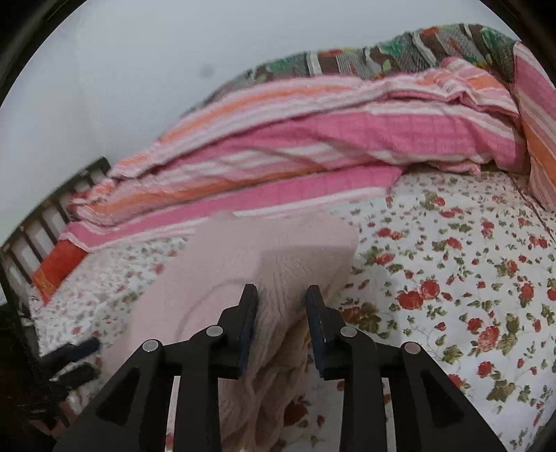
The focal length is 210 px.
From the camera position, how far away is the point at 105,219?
0.597 m

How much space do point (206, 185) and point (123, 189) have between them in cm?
34.7

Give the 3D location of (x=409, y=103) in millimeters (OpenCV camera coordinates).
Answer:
(211, -222, 257)

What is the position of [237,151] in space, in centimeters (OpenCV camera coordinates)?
(-8.4, -15.9, 37.2)

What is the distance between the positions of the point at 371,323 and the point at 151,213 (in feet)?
2.034

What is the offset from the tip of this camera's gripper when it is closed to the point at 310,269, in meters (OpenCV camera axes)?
(0.018, -0.015, 0.011)

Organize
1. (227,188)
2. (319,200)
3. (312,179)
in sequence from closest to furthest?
(319,200)
(312,179)
(227,188)

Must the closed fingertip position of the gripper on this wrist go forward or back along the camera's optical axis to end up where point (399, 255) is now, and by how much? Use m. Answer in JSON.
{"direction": "forward", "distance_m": 0.071}

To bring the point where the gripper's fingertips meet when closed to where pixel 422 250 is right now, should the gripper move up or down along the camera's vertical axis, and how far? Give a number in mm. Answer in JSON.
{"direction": "up", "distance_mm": 22}

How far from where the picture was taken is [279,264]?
14.3 cm

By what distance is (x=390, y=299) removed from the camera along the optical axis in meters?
0.162

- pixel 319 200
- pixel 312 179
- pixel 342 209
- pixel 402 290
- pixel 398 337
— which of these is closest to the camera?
pixel 398 337

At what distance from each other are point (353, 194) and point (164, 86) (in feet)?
2.682

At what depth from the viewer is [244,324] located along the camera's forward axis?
0.086 m

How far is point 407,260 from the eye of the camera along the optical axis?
19.0 centimetres

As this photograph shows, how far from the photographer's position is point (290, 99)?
12.66 inches

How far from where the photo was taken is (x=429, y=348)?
11.0cm

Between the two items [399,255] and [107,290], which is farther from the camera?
[107,290]

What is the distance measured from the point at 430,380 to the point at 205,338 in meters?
0.084

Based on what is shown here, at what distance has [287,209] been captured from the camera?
13.59 inches

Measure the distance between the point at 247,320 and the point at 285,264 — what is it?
0.191ft

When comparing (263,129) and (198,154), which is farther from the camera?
(198,154)

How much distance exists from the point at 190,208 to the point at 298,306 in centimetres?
42.4

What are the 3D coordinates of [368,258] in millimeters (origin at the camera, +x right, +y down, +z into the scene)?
(91, 23, 214)

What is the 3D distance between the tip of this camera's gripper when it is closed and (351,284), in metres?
0.093

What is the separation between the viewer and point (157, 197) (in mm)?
482
